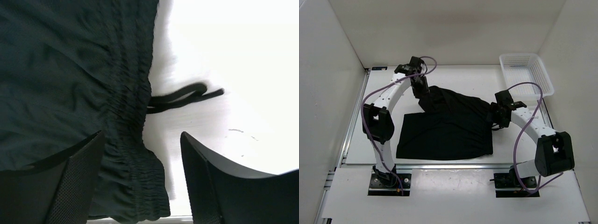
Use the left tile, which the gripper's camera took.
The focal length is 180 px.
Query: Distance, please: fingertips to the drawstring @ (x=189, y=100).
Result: About 6.7 centimetres straight-line.
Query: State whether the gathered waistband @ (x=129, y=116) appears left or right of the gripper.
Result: Left for the gathered waistband @ (x=129, y=116).
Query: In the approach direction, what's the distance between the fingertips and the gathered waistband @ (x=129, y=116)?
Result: Estimated 4.2 centimetres.
